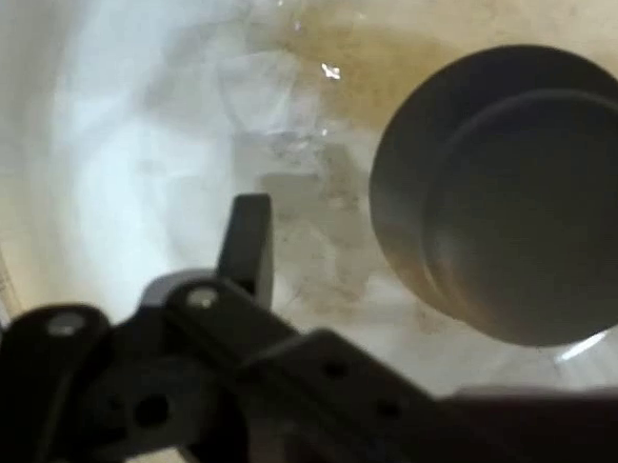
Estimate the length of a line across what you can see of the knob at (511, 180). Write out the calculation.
Real size: about 6.2 cm
Opposite edges: (445, 66), (599, 333)
Apparent size = sqrt((599 - 445)^2 + (333 - 66)^2) = 308 px
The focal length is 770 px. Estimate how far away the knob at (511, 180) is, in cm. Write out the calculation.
Distance = focal length * real size / apparent size = 770 * 6.2 / 308 = 15.5 cm
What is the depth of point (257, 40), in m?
0.25
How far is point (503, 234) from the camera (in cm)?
14.8
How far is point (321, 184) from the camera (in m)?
0.26
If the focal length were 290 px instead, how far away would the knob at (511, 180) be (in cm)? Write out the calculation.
Distance = focal length * real size / apparent size = 290 * 6.2 / 308 = 5.8 cm
